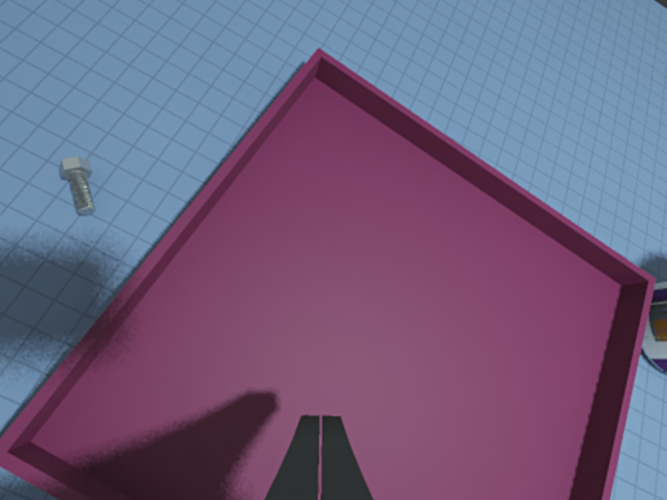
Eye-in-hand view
Q1. what depth is the bolt at (79, 182) at
Use centimeters. Leave out the unit.
A1. 17.4

Q2. Can you tell how far the tray at (365, 327) is from the camera, in centimeters? Leave out the unit.
A2. 20.2

Q3. Tell me how far into the scene point (317, 173) sits, measured from the camera. Use centimeters. Leave out the unit.
A3. 22.1

Q4. Next, the distance between point (352, 363) and the bolt at (79, 182). Use centimeters. Leave out the unit.
A4. 17.0

Q5. Depth of point (8, 27) from the viewer, in centimeters? Leave out the unit.
A5. 19.6

Q6. What's the depth to point (352, 363), in centimeters? Leave out the unit.
A6. 19.4

